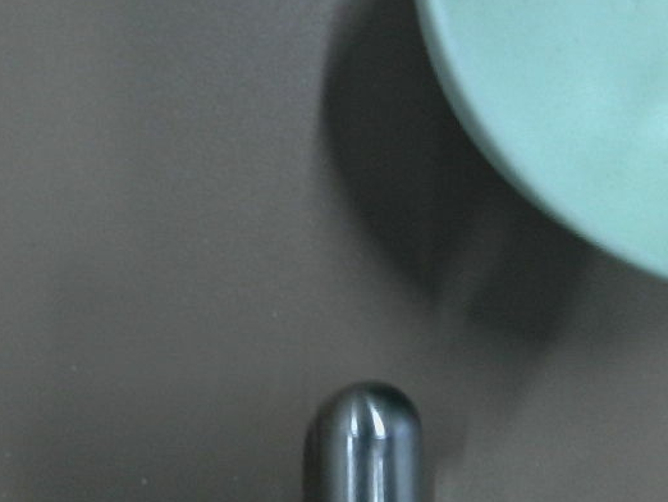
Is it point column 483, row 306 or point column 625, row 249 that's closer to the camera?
Point column 625, row 249
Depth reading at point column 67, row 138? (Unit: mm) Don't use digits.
One hundred forty-eight millimetres
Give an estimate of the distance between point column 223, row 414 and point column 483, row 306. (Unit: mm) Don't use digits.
Seventy-five millimetres
